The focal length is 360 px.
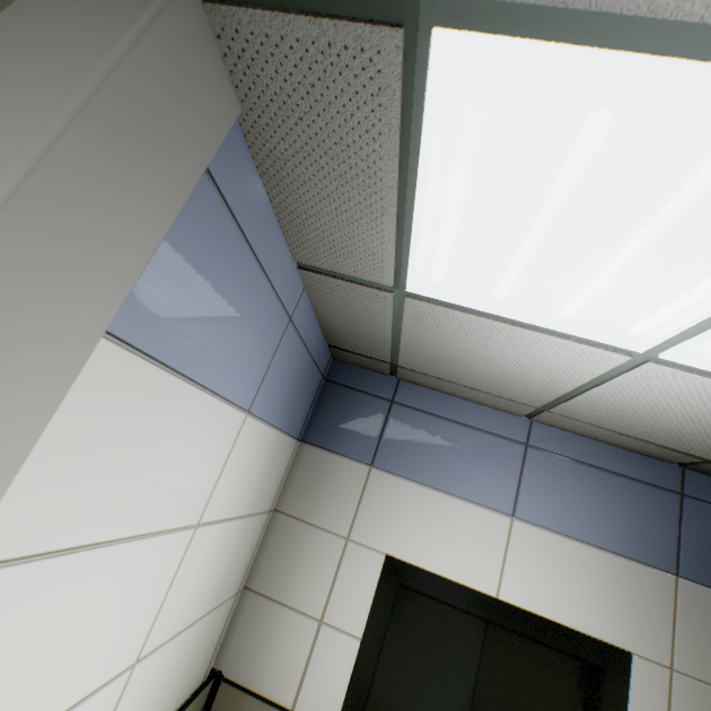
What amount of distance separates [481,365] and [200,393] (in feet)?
4.77

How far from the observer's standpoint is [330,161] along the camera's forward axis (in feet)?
3.44

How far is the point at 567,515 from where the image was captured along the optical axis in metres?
2.39

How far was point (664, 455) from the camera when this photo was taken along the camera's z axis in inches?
92.0

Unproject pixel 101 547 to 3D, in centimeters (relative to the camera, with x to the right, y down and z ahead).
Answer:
(-70, 53, 100)

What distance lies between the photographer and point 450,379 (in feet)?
7.87

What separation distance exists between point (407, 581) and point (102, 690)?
1642mm

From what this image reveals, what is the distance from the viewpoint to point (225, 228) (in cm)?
112

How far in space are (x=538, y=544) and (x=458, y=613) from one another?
2.25ft

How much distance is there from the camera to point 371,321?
1969 millimetres

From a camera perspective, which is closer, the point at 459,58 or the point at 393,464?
the point at 459,58

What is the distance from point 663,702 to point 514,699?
0.80 meters

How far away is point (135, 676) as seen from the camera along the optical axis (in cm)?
139

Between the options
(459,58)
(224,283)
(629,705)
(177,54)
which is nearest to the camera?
(459,58)

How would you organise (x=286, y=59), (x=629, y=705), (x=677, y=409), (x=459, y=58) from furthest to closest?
(x=629, y=705) > (x=677, y=409) > (x=286, y=59) > (x=459, y=58)

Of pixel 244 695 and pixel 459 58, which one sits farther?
pixel 244 695

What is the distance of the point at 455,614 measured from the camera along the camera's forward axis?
2333mm

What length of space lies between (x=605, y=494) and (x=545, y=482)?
383 mm

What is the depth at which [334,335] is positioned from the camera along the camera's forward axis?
2.39 metres

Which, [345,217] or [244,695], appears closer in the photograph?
[345,217]

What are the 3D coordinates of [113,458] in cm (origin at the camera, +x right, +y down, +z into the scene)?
(-63, 27, 95)

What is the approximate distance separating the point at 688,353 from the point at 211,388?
1.72m

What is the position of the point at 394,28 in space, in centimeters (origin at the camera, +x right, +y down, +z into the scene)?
(7, -63, 69)
